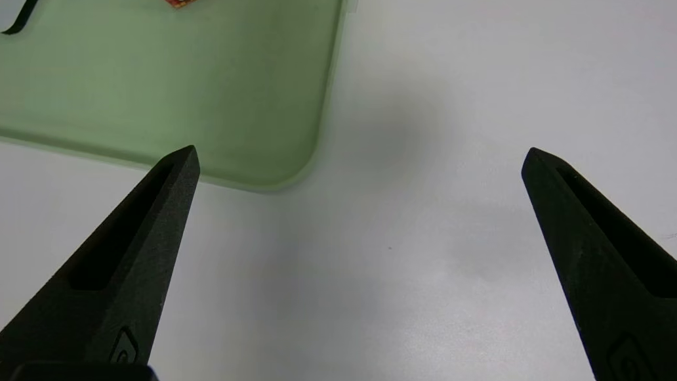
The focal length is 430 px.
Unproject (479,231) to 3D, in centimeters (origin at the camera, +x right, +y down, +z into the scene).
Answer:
(7.7, 2.2, 23.7)

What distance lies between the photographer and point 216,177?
249mm

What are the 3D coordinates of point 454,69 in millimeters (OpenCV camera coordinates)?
(64, -67, 236)

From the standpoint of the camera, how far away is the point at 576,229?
9.3cm

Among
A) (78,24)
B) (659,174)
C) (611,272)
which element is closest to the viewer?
(611,272)

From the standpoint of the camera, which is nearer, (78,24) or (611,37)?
(611,37)

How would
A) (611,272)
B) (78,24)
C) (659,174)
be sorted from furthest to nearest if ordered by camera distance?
(78,24)
(659,174)
(611,272)

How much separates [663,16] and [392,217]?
0.579 ft

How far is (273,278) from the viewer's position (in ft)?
0.816

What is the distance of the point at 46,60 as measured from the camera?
257 millimetres

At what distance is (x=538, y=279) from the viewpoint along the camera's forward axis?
0.771 ft

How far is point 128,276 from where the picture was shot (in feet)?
0.243

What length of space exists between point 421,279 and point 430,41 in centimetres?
13.3

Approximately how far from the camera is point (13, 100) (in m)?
0.260

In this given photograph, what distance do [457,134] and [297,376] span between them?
166 millimetres

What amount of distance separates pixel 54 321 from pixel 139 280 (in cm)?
1.7

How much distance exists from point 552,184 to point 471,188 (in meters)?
0.134

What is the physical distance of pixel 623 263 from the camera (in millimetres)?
80

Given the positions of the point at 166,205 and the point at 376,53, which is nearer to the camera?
the point at 166,205

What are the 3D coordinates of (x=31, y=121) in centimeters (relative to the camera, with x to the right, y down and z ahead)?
(-19.4, -4.4, 25.9)

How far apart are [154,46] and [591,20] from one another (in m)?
0.247

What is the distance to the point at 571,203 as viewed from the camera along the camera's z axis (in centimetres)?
9.6
